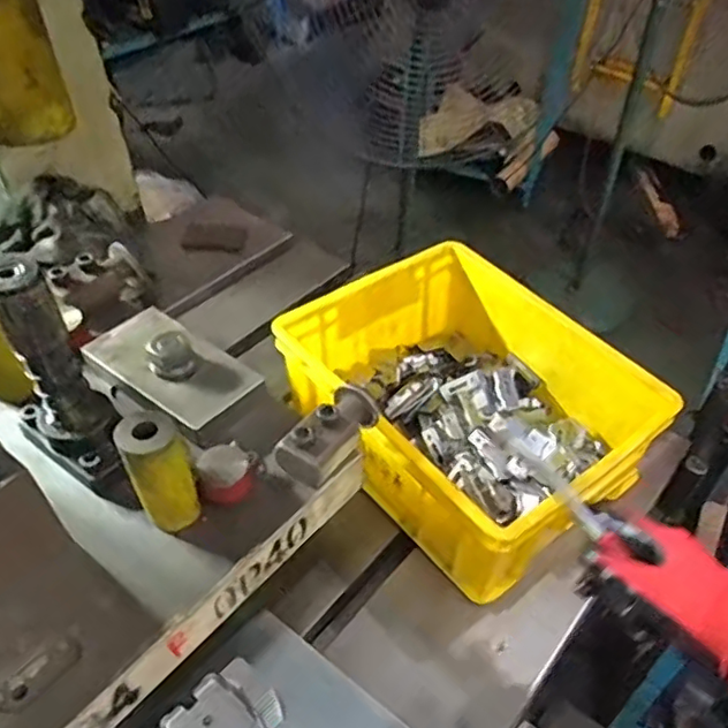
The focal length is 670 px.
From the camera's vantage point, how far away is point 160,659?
463mm

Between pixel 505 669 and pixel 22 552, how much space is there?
0.411 m

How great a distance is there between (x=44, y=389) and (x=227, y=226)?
59.9 cm

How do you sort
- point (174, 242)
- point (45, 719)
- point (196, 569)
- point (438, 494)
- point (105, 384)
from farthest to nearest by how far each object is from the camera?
1. point (174, 242)
2. point (105, 384)
3. point (438, 494)
4. point (196, 569)
5. point (45, 719)

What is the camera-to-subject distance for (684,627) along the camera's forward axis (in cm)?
38.8

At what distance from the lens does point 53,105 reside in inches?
12.13

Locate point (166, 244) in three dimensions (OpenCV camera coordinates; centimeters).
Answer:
(-28.0, -16.5, 102.2)

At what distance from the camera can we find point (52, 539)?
0.497 m

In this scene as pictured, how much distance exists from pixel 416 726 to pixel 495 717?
75mm

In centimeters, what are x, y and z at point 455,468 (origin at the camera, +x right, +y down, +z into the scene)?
(9.4, 10.7, 66.2)

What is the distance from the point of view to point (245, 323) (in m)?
0.908

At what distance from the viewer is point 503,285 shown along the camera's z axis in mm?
767

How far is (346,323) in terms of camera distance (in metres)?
0.764

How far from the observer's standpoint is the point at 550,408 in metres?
0.748

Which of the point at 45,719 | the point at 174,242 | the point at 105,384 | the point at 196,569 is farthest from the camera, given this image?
the point at 174,242

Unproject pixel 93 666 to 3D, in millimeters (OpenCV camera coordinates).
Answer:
(-184, 208, 450)

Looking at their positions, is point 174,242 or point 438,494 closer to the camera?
point 438,494

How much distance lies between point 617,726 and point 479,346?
101.3 centimetres

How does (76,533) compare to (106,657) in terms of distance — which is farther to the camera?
(76,533)

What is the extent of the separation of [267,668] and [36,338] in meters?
0.323

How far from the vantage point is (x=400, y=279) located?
0.777 meters

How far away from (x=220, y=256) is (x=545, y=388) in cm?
52.7
